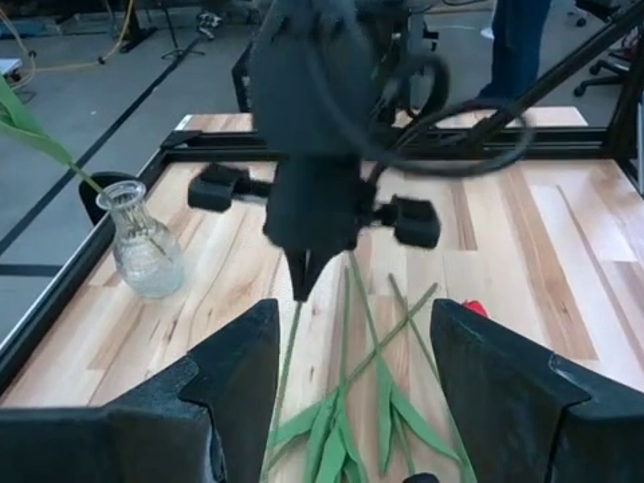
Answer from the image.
[request] How far is the point at (176,81) away from the point at (452,446)? (in metres) Roughly is fine. Digits only.
[reply] 3.66
[request] farther from camera: the point at (165,32) or the point at (612,393)?
[reply] point at (165,32)
[request] Give the depth of the point at (95,256) relative to the camera. (in metres) Roughly is fine. Digits only.
[reply] 0.57
[request] Which is nearer to us in this shot, the point at (436,342) or the point at (452,446)?
[reply] point at (436,342)
[request] Tell me the distance between the point at (612,393) and the point at (436,342). (in metres) Roughly is fine. Digits only.
[reply] 0.04
[request] how far away is the point at (58,97) from the camera in this shot
(in metres) Roughly is fine. Digits only.
[reply] 3.40
[request] Now find how far the point at (58,97) is from the point at (95,256). (in metres) Roughly is fine. Digits only.
[reply] 3.54
[request] Less than 7.8 metres between the lens and the point at (176,81)? Reply YES or NO.
[reply] YES
